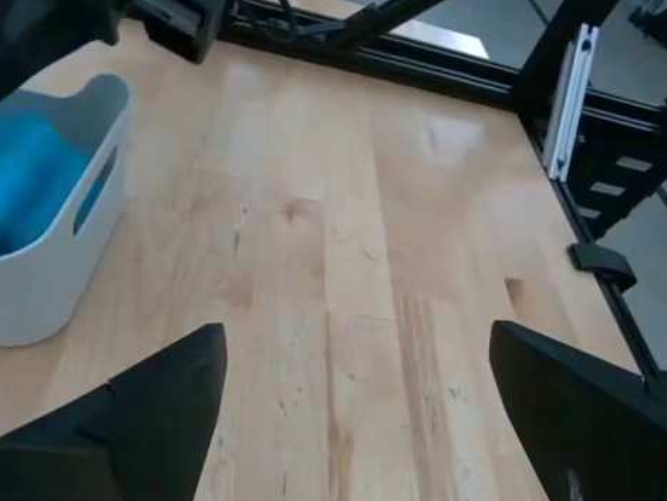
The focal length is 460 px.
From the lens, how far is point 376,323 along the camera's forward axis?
293mm

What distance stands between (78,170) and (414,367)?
0.706ft

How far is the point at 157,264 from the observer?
274mm

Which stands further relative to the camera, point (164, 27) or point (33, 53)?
point (164, 27)

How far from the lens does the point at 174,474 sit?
75 mm

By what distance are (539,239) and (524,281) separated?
5.8 cm

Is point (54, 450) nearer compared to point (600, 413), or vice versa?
point (54, 450)

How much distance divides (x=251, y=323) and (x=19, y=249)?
0.124 m

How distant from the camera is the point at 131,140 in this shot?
1.102 feet

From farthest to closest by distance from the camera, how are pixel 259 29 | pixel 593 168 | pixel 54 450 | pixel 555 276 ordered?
1. pixel 593 168
2. pixel 259 29
3. pixel 555 276
4. pixel 54 450

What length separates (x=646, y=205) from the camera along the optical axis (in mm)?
2288

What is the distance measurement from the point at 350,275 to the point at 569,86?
333mm

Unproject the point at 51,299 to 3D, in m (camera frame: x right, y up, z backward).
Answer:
(-0.131, -0.023, -0.207)

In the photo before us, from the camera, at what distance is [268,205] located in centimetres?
33.2

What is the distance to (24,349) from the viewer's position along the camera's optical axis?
0.221 m

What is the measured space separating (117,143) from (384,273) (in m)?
0.186

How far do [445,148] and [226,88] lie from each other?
8.34 inches

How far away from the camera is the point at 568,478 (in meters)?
0.081

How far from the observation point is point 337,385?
10.18 inches

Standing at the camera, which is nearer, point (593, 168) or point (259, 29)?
point (259, 29)

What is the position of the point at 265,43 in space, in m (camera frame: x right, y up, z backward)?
(-0.069, 0.208, -0.461)

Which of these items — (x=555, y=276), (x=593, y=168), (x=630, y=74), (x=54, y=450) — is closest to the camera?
(x=54, y=450)

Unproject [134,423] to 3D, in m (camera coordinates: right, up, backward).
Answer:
(-0.028, -0.024, -0.062)
